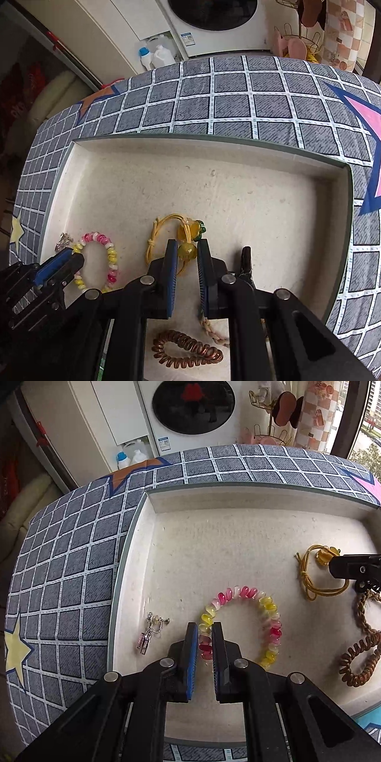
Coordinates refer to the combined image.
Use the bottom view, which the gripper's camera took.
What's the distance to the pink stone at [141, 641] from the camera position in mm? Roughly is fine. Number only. 130
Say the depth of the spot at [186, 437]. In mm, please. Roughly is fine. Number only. 978
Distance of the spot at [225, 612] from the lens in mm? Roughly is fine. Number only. 136
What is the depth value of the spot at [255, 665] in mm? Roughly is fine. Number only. 72
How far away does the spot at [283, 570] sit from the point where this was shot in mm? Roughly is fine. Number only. 142
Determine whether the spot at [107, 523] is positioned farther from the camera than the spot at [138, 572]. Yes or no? Yes
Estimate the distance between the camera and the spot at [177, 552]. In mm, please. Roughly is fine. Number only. 169
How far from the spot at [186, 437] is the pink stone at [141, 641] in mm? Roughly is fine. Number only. 1276
